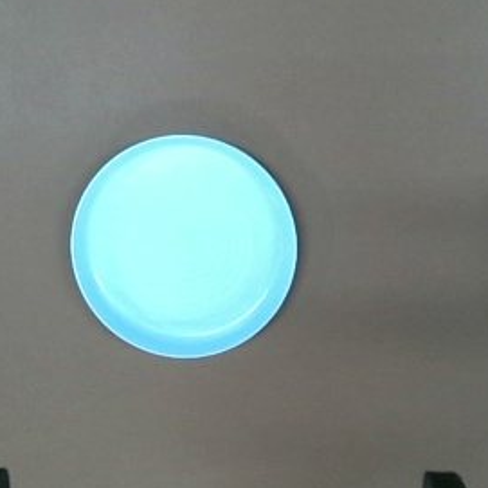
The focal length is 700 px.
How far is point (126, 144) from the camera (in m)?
0.58
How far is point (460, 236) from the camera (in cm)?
59.3
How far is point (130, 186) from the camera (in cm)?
58.1
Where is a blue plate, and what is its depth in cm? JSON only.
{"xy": [184, 240], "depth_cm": 59.0}
